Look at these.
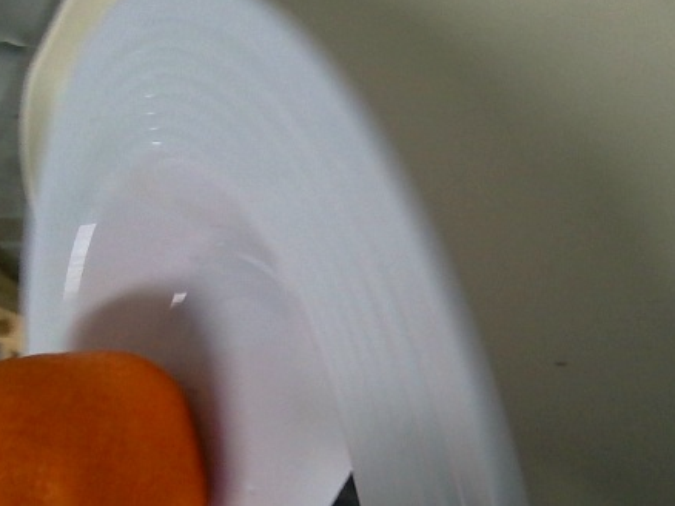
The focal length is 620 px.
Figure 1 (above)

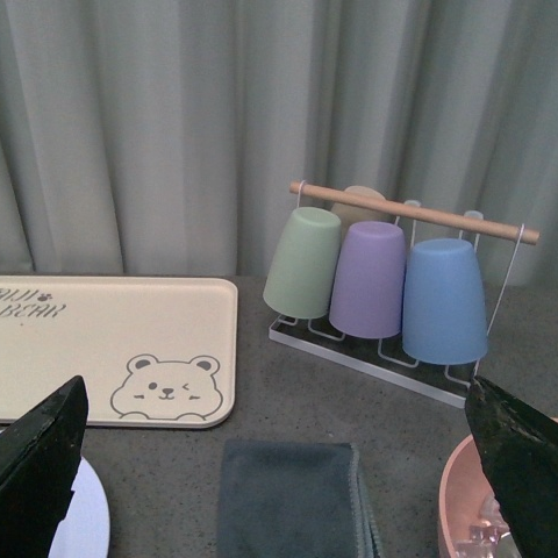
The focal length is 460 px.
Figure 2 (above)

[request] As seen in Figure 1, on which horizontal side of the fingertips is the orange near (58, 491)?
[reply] Left
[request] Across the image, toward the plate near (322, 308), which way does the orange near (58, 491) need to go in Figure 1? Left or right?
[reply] Right
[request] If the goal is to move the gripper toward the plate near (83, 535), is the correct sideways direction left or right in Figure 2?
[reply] Left
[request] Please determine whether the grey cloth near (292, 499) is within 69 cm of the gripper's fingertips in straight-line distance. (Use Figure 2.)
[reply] Yes
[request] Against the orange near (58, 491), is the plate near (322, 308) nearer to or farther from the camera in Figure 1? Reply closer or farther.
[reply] Closer
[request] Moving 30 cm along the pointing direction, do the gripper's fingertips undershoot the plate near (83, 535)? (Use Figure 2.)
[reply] No
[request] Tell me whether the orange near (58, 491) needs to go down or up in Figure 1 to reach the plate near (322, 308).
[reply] Up
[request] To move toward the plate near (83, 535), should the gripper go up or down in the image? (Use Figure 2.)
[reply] Down
